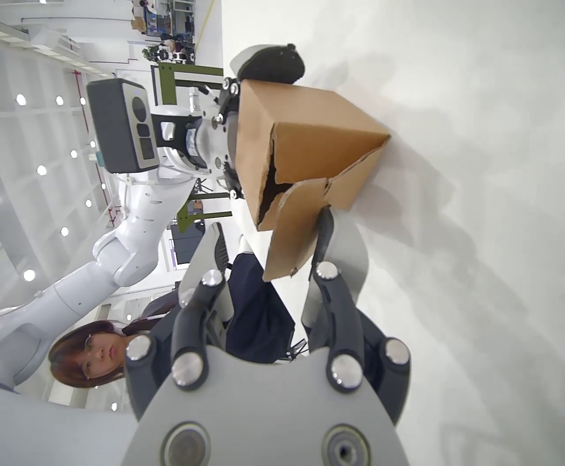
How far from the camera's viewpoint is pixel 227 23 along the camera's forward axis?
413mm

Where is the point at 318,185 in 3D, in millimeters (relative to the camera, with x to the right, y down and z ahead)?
(22, -19, 105)

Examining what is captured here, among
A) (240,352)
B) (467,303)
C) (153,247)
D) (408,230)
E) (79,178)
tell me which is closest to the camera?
(467,303)

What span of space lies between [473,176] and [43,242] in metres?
5.95

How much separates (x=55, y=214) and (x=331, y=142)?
623.0 centimetres

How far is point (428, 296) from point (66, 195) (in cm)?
665.2

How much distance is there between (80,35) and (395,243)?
701.2cm

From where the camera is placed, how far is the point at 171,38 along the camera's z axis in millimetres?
4110

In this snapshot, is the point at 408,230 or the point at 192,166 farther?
the point at 192,166

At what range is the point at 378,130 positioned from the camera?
0.425ft

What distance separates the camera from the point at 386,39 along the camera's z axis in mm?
123

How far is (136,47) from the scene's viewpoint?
474.1 cm

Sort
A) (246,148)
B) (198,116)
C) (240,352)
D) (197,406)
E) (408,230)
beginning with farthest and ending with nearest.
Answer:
(240,352), (198,116), (246,148), (408,230), (197,406)

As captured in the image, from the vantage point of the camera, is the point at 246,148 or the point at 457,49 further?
the point at 246,148

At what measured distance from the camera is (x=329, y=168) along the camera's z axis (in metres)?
0.13

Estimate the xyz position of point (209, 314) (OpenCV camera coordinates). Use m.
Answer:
(-0.024, 0.032, 0.074)

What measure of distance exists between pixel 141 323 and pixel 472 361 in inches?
38.36

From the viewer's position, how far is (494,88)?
0.08 m

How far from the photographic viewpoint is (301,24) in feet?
0.66

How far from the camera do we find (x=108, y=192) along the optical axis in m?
5.71

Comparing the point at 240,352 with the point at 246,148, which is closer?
the point at 246,148

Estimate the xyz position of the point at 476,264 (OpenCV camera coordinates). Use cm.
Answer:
(10.1, 2.1, 9.9)

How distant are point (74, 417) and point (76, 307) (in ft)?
0.64
